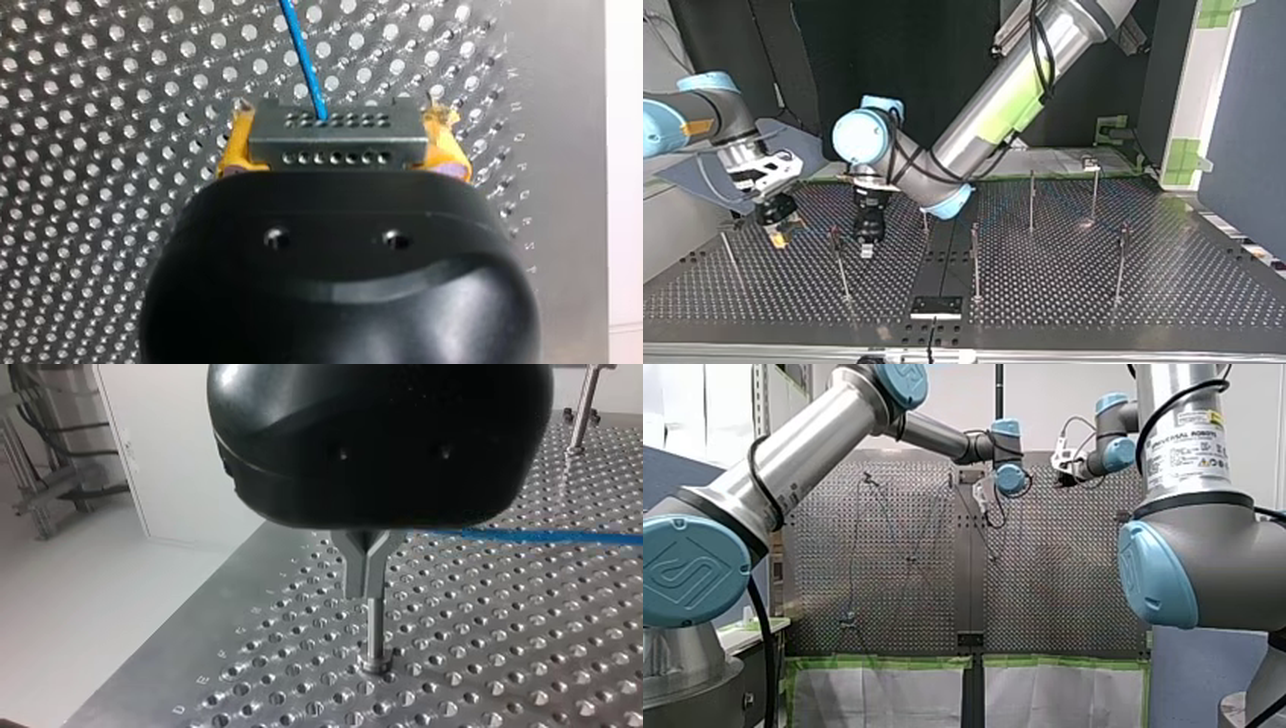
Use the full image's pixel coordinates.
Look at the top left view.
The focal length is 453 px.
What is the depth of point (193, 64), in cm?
28.5
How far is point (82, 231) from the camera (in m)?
0.351
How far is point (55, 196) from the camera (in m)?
0.340
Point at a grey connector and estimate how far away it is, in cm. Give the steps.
Pixel: (334, 149)
Edges: (249, 137), (425, 133)
Size in pixels = √((425 − 249)² + (137 − 133)²) = 176 px
Real size ≈ 4.6 cm
Distance = focal length × real size / size in pixels = 453 × 4.6 / 176 = 11.8 cm
